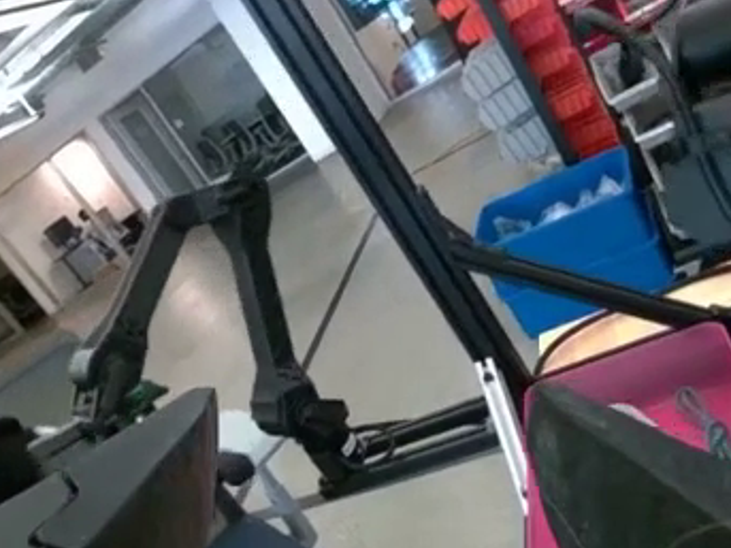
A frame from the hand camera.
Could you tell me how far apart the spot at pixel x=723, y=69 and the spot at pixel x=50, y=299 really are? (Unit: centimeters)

536.8 cm

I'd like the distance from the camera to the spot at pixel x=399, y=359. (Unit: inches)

116.1 in

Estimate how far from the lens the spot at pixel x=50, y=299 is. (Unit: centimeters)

509.4 cm

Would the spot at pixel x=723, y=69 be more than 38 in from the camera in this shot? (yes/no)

no

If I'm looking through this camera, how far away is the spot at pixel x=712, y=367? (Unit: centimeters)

63.7 cm

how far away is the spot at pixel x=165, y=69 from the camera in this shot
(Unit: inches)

202.7 in

